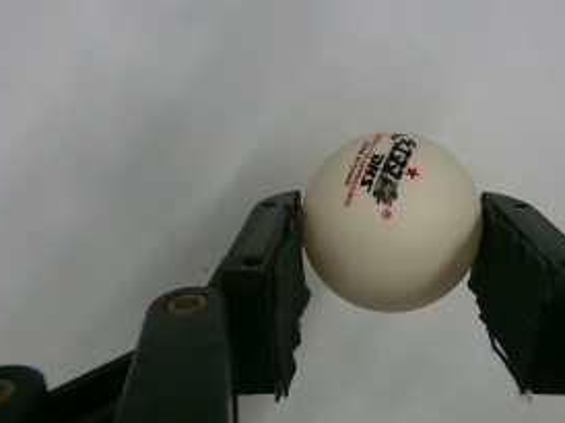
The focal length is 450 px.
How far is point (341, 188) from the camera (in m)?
0.089
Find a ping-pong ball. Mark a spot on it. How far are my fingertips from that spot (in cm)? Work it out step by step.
Where the fingertips would meet: pixel (389, 240), depth: about 11.2 cm
Ping-pong ball: pixel (392, 207), depth: about 8.5 cm
Forward = object depth - fingertip depth = 8.5 - 11.2 = -2.7 cm
Right of the fingertips: about -0.2 cm
Down from the fingertips: about -0.8 cm
Distance = sqrt(forward^2 + right^2 + down^2) = sqrt((-2.7)^2 + (-0.2)^2 + (-0.8)^2) = 2.8 cm
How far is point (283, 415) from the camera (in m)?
0.172
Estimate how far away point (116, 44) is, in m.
0.169
